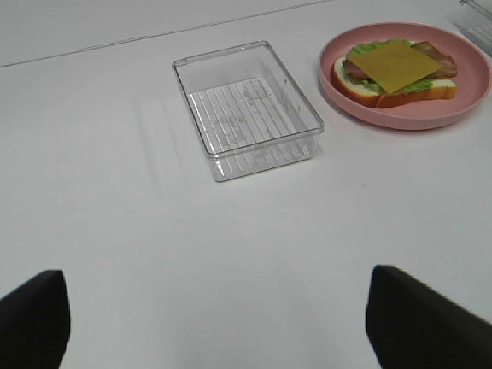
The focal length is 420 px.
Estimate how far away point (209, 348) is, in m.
0.353
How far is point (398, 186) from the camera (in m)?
0.454
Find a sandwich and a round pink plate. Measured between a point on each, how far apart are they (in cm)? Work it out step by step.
Sandwich: pixel (394, 72), depth ≈ 53.3 cm
Round pink plate: pixel (473, 79), depth ≈ 54.2 cm
Difference across the image ≈ 10.4 cm
Depth difference = 54.2 - 53.3 = 0.9 cm
Total distance = sqrt(difference across the image^2 + depth difference^2) = sqrt(10.4^2 + 0.9^2) = 10.4 cm
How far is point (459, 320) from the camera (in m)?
0.087
